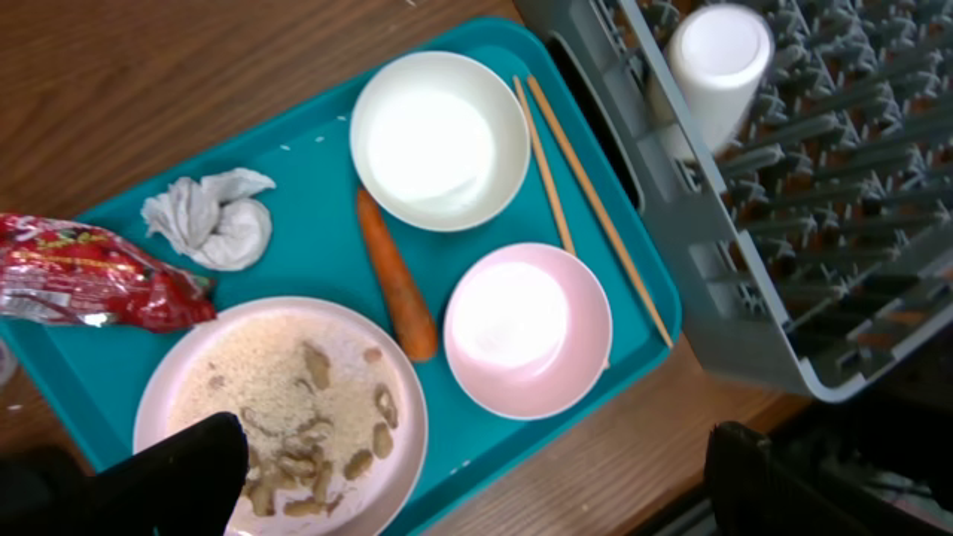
Question: Which is nearer the gripper, the teal tray at (x=91, y=365) or the carrot at (x=411, y=319)?
Answer: the carrot

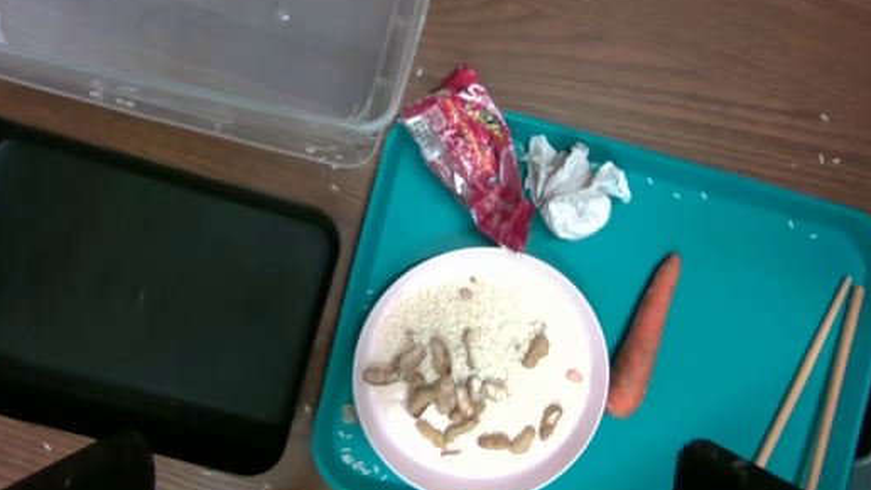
Question: Which is nearer the gripper, the teal tray at (x=768, y=242) or the black tray at (x=103, y=272)?
Answer: the black tray

